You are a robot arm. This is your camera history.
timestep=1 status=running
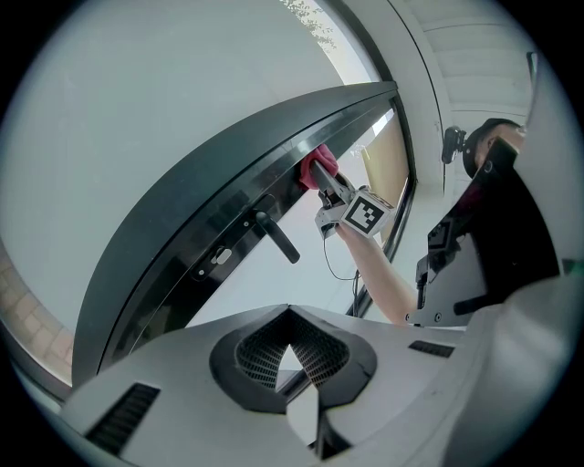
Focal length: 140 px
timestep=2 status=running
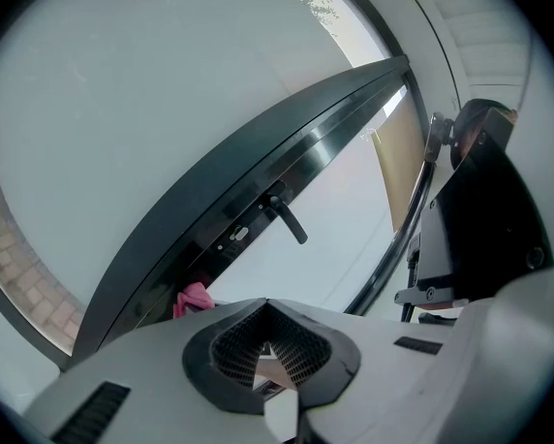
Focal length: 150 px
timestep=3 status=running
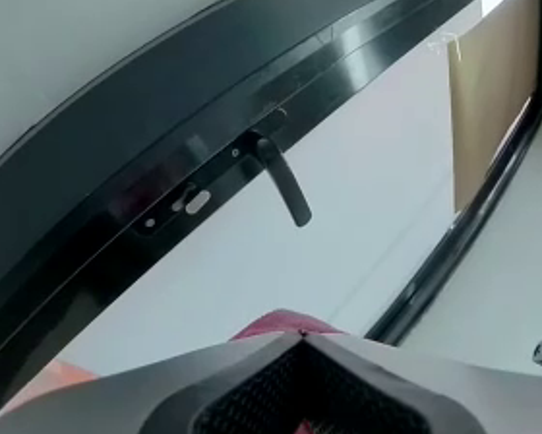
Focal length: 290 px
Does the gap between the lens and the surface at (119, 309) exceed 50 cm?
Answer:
No
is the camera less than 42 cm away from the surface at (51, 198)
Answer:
Yes
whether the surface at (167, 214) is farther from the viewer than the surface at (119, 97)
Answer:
Yes
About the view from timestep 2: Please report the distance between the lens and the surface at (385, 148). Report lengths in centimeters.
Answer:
53.8 cm from the camera.
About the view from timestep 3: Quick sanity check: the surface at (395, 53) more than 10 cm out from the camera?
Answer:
Yes
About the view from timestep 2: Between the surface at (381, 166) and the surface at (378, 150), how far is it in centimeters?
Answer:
That's roughly 6.9 cm.
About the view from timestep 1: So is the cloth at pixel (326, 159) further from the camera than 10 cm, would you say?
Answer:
Yes
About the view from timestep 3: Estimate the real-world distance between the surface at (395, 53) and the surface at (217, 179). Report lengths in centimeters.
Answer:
~28.2 cm
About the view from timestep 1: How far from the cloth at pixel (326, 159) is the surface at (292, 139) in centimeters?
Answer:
I'd say 8.9 cm.
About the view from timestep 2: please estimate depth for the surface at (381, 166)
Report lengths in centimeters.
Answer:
54.0 cm or so.
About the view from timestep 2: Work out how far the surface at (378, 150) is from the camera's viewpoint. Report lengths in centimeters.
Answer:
51.1 cm, roughly.
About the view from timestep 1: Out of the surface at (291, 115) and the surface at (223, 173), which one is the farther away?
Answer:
Farther: the surface at (291, 115)
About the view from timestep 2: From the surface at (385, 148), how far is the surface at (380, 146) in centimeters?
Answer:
Roughly 6.0 cm in a straight line.
